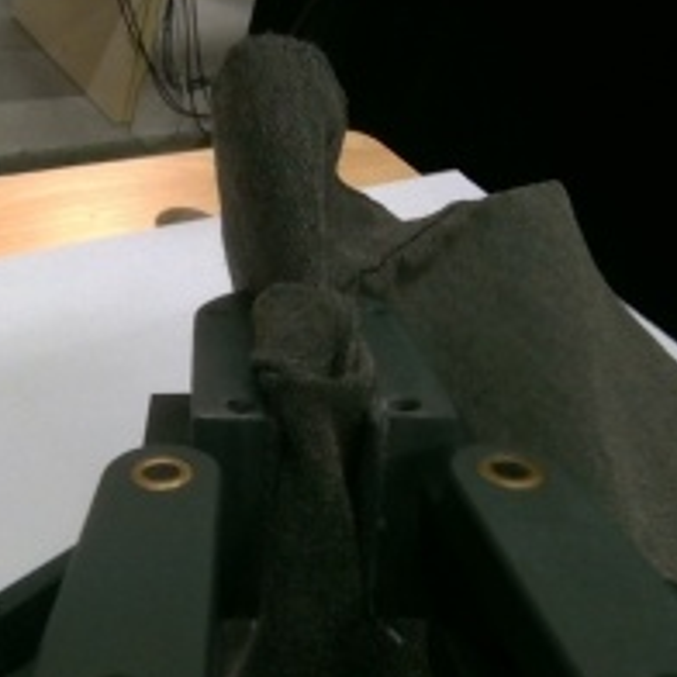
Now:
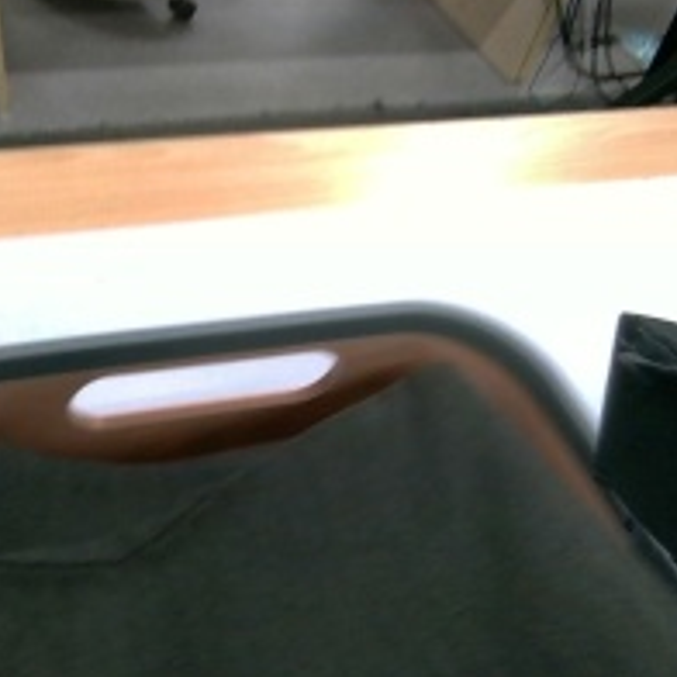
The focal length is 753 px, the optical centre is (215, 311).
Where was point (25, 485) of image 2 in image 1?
out of view
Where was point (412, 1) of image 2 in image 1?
[19, 47]
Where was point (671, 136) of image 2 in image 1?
[75, 199]
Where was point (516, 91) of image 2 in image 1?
[123, 134]
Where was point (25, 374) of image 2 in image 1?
out of view
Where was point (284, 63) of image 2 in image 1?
out of view
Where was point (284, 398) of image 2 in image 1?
out of view
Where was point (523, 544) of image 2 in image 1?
out of view
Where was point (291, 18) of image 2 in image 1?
out of view
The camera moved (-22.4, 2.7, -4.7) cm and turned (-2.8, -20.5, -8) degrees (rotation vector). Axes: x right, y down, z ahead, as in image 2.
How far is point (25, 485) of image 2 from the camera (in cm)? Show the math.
Match in image 1: out of view, so can't triangulate
Estimated depth ≈ 19.3 cm
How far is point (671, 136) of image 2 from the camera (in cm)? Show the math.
Match in image 1: (75, 199)
Lens distortion: small
With the camera's turn undone = (75, 199) rotated by (2.8, 20.5, 8) degrees = (366, 161)
Disparity in x = 366 − 671 = -305 px
Pixels from centre = 366 − 215 = 151 px
Depth = (focal length × move right − pixels from centre × move ahead) ÷ disparity = (753 × (-22.4) − 151 × (-4.7)) ÷ (-305) = (-16867.2 − (-709.7)) ÷ (-305) = -16157.5 ÷ (-305) = 53.0 cm
